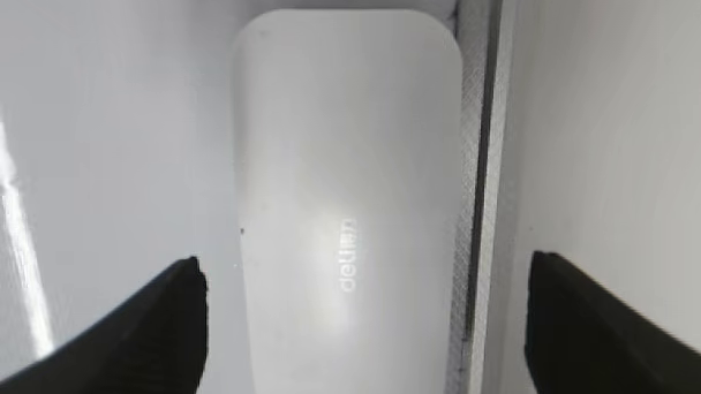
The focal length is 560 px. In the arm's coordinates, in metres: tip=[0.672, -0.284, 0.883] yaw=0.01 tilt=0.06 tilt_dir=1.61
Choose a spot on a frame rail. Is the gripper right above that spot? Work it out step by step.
Frame rail: pixel (479, 209)
Where the gripper would land: (363, 201)
Offset right in the image ≈ 0.041 m
Offset up in the image ≈ -0.014 m
Image right, in the arm's axes = (cos(yaw), sin(yaw)) = (cos(0.01), sin(0.01)) = (1.000, 0.010)
Image up, in the arm's axes = (-sin(yaw), cos(yaw)) = (-0.010, 1.000)
Move = offset right · image right + offset up · image up = 0.041 · (1.000, 0.010) + (-0.014) · (-0.010, 1.000) = (0.041, -0.014) m
Goal = tip + move = (0.672, -0.284) + (0.041, -0.014) = (0.713, -0.298) m
Distance to move = √(0.041² + (-0.014)²) = 0.043 m
Lined up (within 0.02 m)? 0.043 ≥ 0.02, so no
